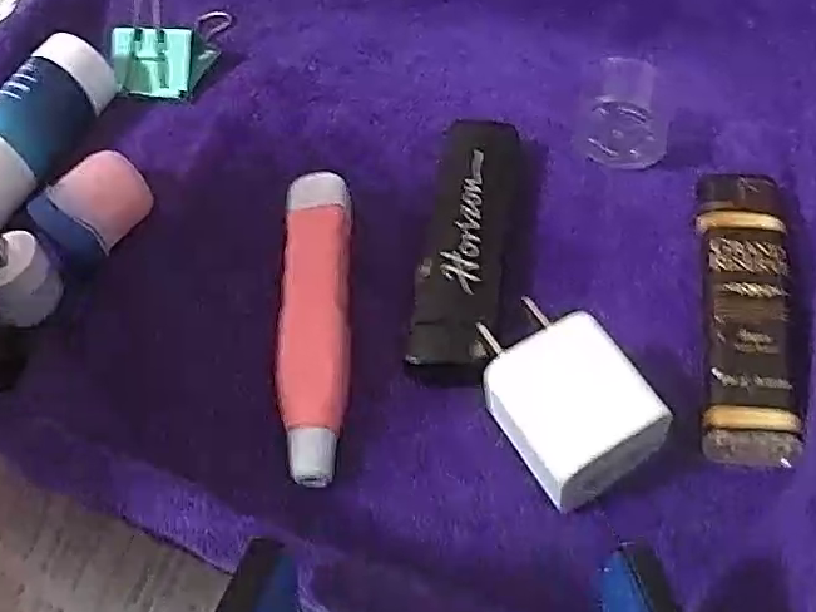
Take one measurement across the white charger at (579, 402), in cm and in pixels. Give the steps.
Actual size ~ 2.9 cm
Endpoints: (515, 450), (632, 364)
Size in the image = sqrt((632 - 515)**2 + (450 - 364)**2) = 145 px
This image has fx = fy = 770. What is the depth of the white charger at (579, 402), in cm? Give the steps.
Distance = focal length * actual size / size in the image = 770 * 2.9 / 145 = 15.4 cm
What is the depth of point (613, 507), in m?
0.16
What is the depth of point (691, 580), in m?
0.15
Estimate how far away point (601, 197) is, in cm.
20.5
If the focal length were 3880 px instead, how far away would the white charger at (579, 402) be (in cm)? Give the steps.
Distance = focal length * actual size / size in the image = 3880 * 2.9 / 145 = 77.6 cm
